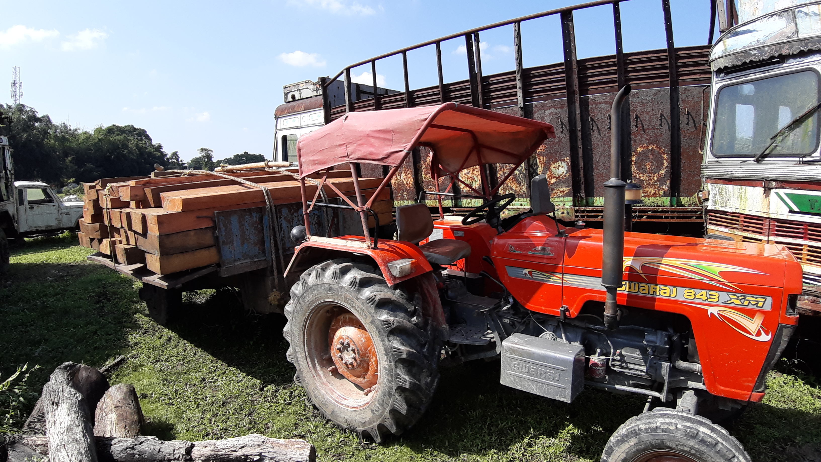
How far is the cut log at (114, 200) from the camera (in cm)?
448.0
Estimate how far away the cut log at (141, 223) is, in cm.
377.5
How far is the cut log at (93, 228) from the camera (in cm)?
490.6
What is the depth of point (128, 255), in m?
4.04
